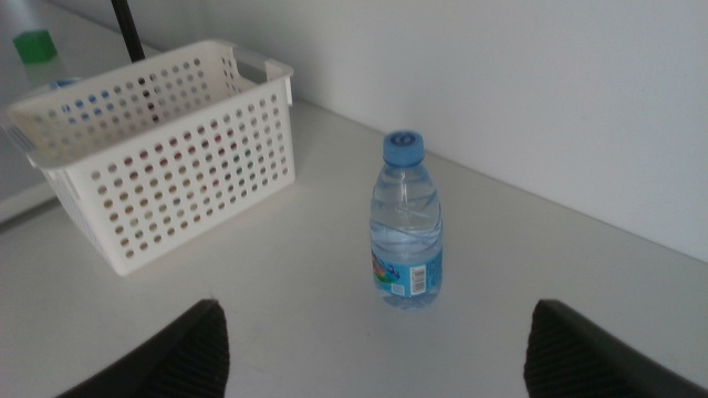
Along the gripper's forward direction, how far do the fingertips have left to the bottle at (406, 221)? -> Roughly 27.5cm.
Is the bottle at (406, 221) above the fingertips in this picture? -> Yes.
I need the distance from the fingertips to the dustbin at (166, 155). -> Close to 42.3cm.
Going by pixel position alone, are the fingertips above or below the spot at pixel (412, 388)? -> The fingertips appear above the spot at pixel (412, 388) in the 2D image.
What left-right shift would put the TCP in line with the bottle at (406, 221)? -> Around 3.7cm right.
